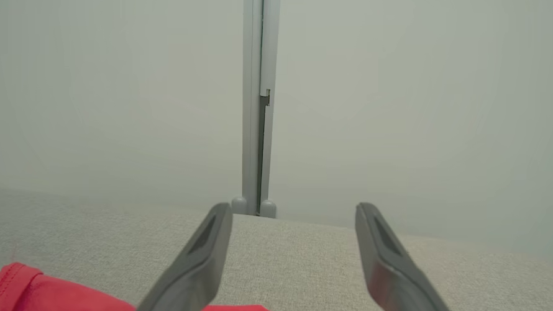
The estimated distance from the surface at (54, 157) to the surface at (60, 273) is 65.0 cm.
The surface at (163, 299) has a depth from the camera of 6.7 cm.
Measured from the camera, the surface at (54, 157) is 79.4 cm away.
